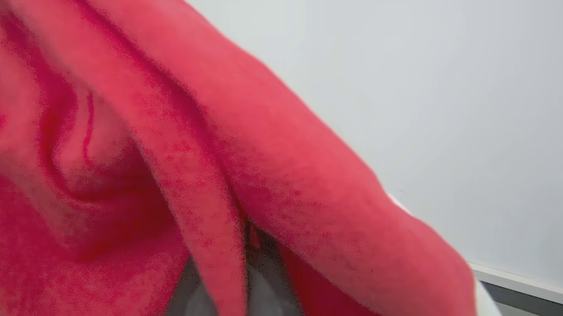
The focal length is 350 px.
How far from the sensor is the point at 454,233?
666 mm

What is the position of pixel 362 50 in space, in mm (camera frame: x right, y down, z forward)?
(135, -182, 610)

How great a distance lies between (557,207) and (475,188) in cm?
11.4

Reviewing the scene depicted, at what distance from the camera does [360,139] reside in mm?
685

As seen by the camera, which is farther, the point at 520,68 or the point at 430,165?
the point at 430,165

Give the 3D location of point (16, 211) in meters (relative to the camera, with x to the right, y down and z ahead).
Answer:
(-0.071, 0.014, 0.083)

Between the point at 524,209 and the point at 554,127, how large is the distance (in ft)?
0.470

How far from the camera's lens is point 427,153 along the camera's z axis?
62.9cm

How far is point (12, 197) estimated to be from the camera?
3.24 inches

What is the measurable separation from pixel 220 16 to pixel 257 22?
3.70 inches

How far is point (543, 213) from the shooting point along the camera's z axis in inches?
22.55

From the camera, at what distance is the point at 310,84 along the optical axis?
2.258 ft

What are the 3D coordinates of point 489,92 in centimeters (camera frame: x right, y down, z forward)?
(30.3, -9.6, 54.0)

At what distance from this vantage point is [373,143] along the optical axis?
26.55 inches

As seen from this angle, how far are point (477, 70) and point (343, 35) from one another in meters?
0.213

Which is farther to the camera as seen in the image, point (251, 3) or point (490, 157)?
point (251, 3)

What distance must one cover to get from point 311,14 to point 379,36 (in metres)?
0.127

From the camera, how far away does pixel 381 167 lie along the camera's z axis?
686 millimetres

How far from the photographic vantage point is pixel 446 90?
569 mm

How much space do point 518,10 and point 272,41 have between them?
39.1 cm
